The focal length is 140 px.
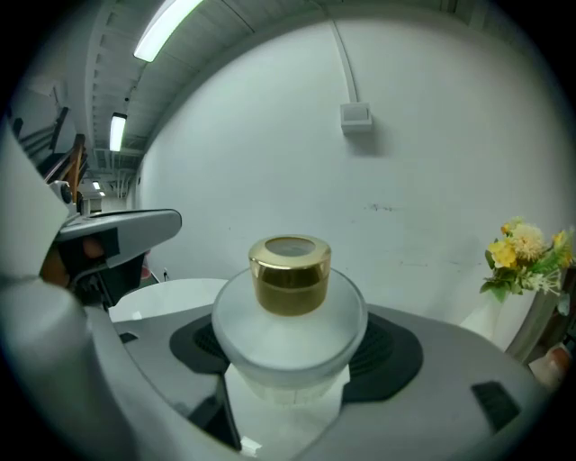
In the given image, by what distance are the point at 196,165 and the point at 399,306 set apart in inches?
45.00

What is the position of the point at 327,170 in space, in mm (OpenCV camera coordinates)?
(109, -178, 368)

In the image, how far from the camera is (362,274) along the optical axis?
360 mm

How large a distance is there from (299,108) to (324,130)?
0.137 meters

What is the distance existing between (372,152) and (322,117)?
19.1 centimetres

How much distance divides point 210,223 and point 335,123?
70.0 cm

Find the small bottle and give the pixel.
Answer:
[290, 311]

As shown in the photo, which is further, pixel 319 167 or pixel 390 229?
pixel 319 167

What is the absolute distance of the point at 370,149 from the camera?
30.6 centimetres

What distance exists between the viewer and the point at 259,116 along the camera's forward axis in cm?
44.3

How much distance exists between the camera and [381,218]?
321 millimetres

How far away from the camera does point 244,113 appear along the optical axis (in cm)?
47.5

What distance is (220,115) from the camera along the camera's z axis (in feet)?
1.785

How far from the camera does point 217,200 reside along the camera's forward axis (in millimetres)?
605

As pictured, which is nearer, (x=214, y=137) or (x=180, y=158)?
(x=214, y=137)

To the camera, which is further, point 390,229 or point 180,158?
point 180,158

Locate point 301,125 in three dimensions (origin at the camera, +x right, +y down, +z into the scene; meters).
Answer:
(0.040, -0.348, 0.378)

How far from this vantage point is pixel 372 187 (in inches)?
12.64
